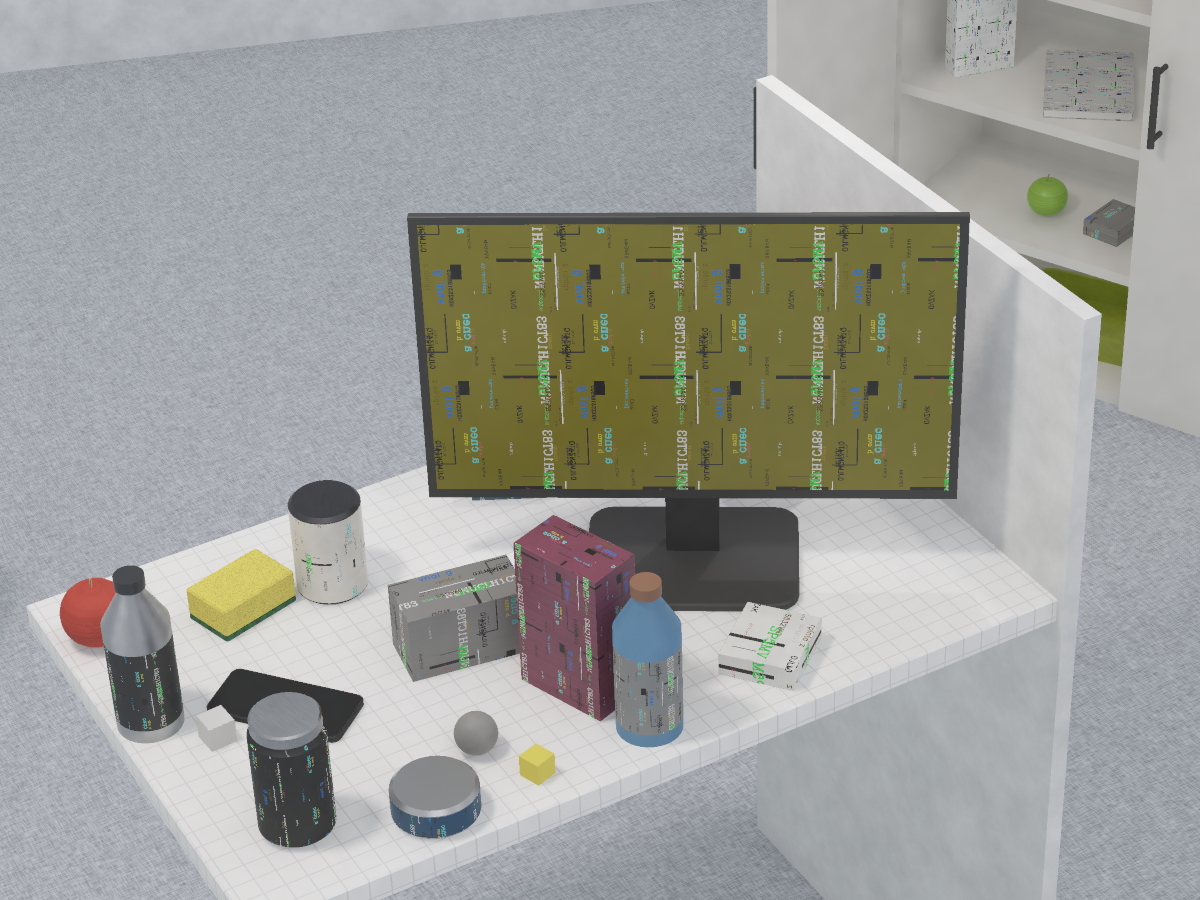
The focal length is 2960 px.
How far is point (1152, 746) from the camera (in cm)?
394.3
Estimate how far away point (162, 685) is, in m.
2.83
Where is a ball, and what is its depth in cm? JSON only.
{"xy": [475, 733], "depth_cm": 280.3}
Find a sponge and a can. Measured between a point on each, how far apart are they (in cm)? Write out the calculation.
Sponge: at (241, 594), depth ≈ 298.6 cm
Can: at (435, 797), depth ≈ 273.1 cm
Difference across the image ≈ 27.4 cm
Depth difference = 298.6 - 273.1 = 25.5 cm
Distance = sqrt(difference across the image^2 + depth difference^2) = sqrt(27.4^2 + 25.5^2) = 37.4 cm
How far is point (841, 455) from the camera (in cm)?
297.9
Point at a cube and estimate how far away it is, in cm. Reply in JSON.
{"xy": [216, 728], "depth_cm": 283.5}
